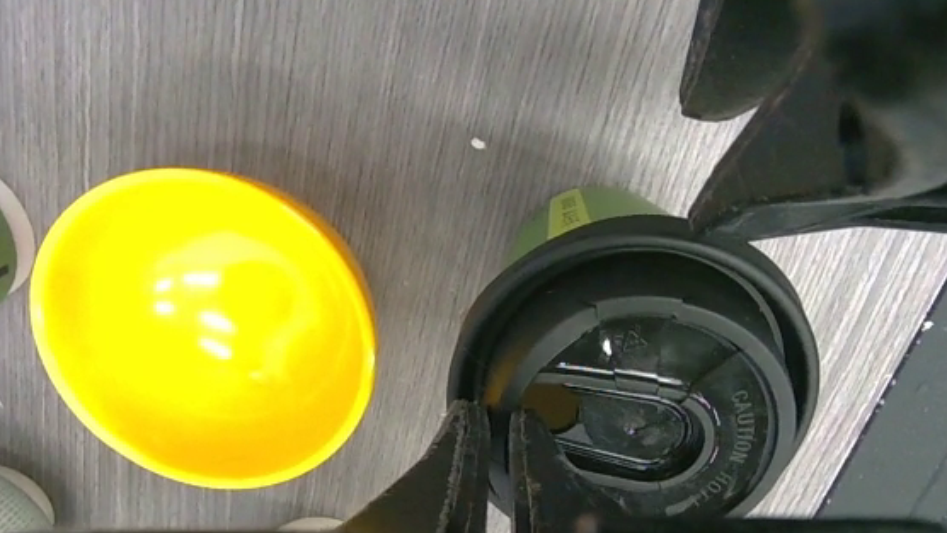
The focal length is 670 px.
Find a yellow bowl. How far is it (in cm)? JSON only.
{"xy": [203, 324], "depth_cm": 25.0}
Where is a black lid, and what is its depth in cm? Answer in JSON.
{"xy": [649, 416], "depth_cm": 14.8}
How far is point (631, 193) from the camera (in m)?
0.248
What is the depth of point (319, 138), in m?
0.246
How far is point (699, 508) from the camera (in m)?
0.155
